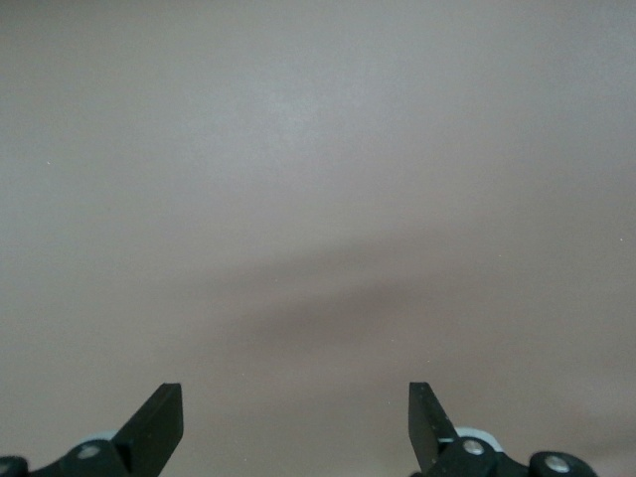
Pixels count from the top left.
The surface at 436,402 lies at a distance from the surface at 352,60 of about 48.9 cm.
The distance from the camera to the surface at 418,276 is 57.8 cm.
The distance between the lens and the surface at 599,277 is 59.0 cm.
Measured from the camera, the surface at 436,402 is 12.9 cm away.
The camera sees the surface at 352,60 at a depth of 51.5 cm.
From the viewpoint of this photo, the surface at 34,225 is 53.9 cm away.
